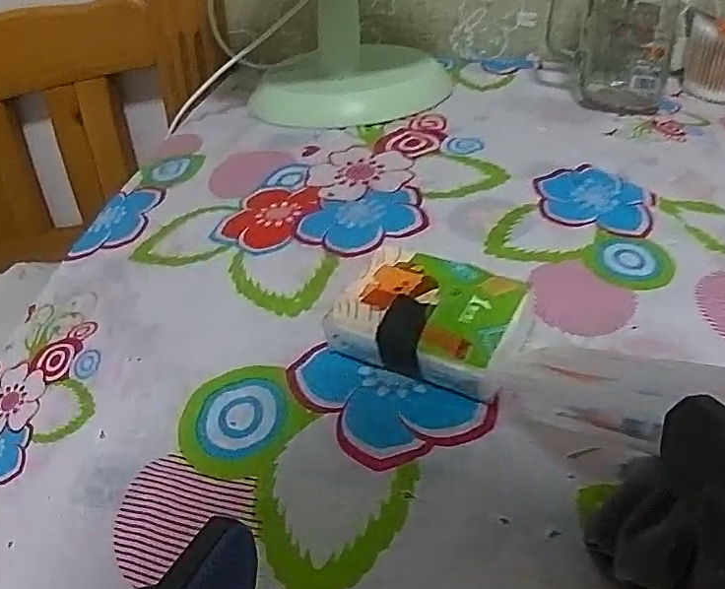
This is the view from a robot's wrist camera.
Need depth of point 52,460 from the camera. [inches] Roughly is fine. about 9 in
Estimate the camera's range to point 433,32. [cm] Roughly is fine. about 57 cm
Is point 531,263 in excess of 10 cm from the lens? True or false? true
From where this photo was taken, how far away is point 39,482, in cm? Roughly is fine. about 22 cm
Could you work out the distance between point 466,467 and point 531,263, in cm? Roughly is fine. about 13 cm
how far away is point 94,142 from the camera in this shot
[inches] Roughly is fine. about 26 in
